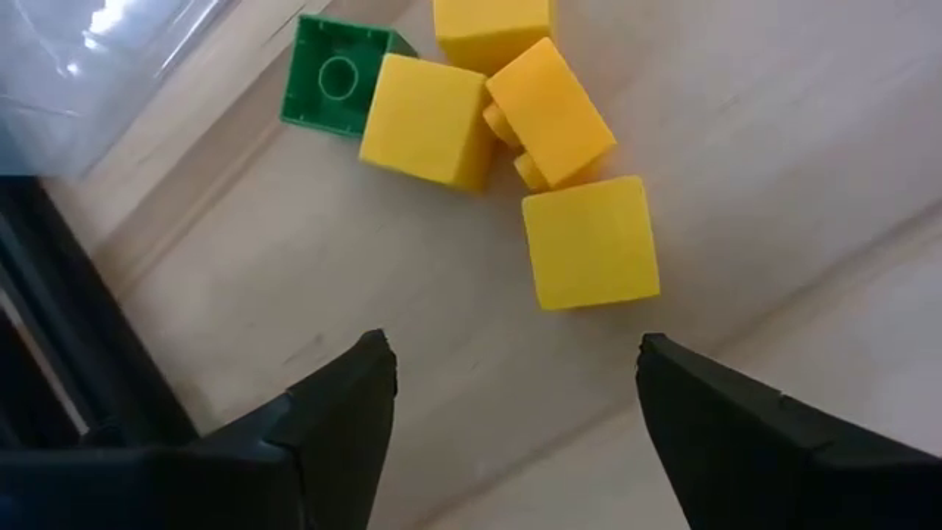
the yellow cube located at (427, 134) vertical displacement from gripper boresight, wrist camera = 4.6 cm up.
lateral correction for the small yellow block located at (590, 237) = Right.
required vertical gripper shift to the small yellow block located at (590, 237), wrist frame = 2.3 cm up.
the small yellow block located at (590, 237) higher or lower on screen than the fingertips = Higher.
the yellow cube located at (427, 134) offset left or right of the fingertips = 2.3 cm to the left.
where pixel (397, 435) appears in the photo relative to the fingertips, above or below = Below.
